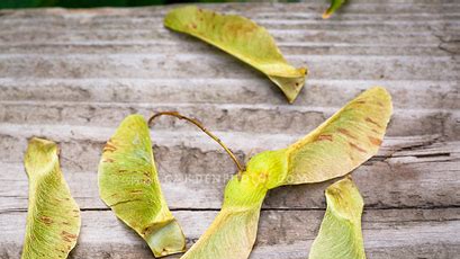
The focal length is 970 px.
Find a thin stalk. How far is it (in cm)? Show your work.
Position in the image: (205, 131)
Edge pixels: (160, 112), (244, 168)
Apparent size = √((244 - 160)² + (168 - 112)²) = 101 px
Real size ≈ 2.3 cm
Distance = focal length · real size / apparent size = 970 · 2.3 / 101 = 22.1 cm
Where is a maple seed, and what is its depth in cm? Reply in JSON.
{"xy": [246, 203], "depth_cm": 21.0}
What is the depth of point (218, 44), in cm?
24.2
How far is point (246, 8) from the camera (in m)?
0.257
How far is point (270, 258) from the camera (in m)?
0.212
